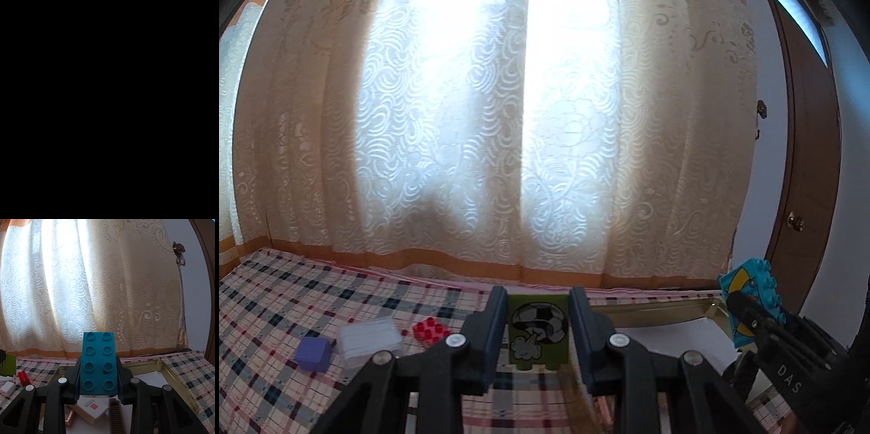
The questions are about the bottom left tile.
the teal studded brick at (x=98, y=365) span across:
31 mm
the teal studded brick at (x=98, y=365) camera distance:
92 mm
